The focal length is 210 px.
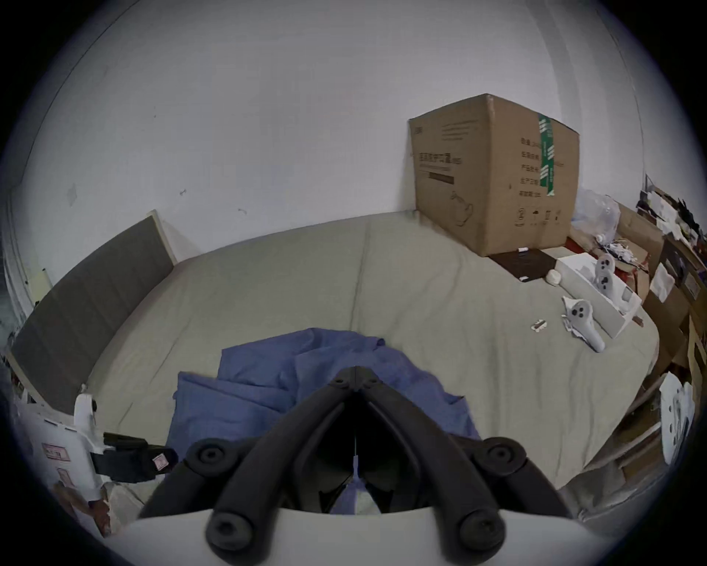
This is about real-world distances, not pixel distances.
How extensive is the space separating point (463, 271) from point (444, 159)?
46.4 centimetres

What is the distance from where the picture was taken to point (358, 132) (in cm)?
84.6

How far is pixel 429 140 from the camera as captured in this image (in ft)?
2.343

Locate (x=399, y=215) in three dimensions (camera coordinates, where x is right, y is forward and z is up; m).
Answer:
(0.229, 0.994, 0.338)

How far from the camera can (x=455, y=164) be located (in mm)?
597

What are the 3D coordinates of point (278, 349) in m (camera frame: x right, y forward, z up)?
(-0.146, 0.377, -0.128)

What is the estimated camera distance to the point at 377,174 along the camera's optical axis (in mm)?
973

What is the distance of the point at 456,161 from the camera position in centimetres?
59.1

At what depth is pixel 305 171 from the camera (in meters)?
0.920

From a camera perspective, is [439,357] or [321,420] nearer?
[321,420]

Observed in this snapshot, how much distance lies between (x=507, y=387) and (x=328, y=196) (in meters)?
1.044

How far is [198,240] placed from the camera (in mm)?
1010

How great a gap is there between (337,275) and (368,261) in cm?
11.0

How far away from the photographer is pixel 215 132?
2.354ft

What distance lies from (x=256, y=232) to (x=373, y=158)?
0.733 metres

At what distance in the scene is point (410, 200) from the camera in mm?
1067

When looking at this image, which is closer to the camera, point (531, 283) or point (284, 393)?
point (284, 393)

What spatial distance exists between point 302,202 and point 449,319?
0.908 metres

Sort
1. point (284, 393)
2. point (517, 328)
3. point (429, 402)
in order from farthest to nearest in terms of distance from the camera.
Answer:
point (517, 328), point (284, 393), point (429, 402)

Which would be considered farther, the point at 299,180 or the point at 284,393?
the point at 299,180

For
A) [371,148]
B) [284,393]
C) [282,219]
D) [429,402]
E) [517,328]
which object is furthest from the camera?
[282,219]

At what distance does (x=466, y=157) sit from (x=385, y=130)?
0.519 metres

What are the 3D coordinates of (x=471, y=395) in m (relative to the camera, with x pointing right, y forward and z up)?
(0.178, 0.253, -0.168)
